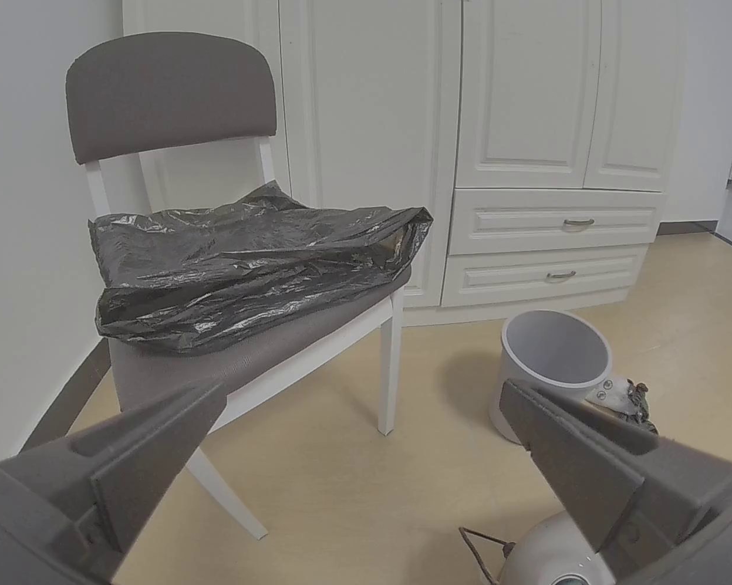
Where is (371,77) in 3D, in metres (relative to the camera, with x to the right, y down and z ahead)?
(0.014, -0.454, 0.544)

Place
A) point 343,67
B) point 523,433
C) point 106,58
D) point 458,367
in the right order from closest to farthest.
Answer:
point 523,433 → point 106,58 → point 343,67 → point 458,367

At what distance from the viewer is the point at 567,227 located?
2.534ft

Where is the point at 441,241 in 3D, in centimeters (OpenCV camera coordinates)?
(20.0, -13.2, 78.6)

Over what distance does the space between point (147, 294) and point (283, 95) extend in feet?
1.78

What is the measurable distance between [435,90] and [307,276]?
0.53 m

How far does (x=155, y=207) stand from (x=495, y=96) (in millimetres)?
909

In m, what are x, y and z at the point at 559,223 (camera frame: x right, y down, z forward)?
(0.554, -0.178, 0.763)

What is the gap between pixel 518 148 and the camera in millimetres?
650

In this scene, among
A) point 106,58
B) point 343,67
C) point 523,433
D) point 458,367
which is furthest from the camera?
point 458,367

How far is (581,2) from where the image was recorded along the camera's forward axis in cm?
42.5

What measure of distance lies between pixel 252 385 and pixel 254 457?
16.69 inches

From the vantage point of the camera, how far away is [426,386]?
0.78 metres

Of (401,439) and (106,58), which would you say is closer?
(106,58)

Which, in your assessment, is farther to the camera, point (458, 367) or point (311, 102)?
point (458, 367)

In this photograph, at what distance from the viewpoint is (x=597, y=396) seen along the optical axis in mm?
660

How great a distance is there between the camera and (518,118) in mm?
607

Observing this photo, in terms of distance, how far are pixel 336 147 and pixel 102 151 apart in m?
0.47

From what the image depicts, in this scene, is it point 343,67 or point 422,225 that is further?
point 343,67

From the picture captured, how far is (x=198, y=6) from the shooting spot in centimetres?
41.6

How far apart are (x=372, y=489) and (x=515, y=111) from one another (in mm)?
882

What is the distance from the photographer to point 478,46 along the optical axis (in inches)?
19.95

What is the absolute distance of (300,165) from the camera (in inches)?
25.58
